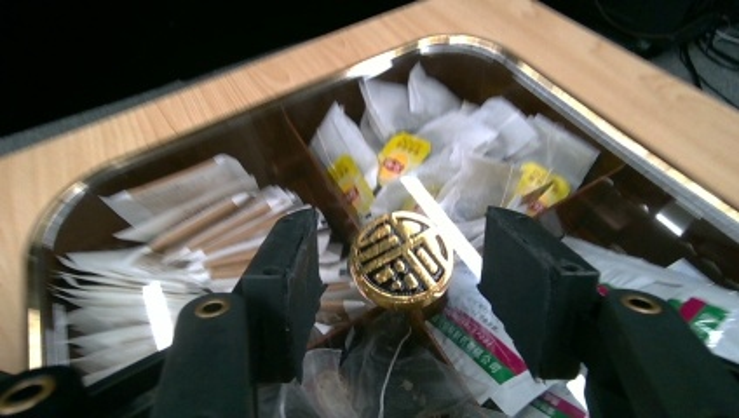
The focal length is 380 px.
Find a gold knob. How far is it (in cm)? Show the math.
Pixel: (401, 255)
Endpoints: (349, 260), (452, 260)
Apparent span = 452 - 349 = 103 px
Real span ≈ 3.7 cm
Distance from the camera = focal length × real span / apparent span = 380 × 3.7 / 103 = 13.7 cm
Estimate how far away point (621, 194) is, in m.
0.18
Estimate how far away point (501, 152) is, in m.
0.19
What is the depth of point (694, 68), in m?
1.31
